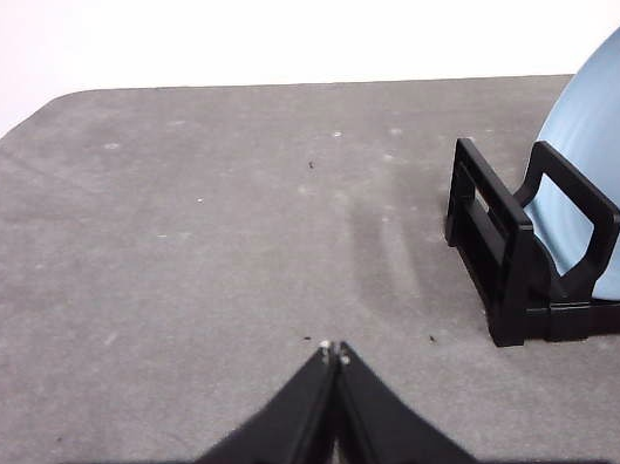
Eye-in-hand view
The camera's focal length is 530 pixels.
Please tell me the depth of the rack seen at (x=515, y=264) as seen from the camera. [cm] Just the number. 27.1
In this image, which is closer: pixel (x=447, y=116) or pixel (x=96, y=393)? pixel (x=96, y=393)
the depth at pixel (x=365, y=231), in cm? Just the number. 40.6
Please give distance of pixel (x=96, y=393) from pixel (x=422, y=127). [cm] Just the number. 44.0
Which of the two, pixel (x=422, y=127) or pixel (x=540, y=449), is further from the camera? pixel (x=422, y=127)
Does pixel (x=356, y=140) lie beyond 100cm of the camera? no
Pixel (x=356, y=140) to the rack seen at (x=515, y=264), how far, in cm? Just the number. 31.9
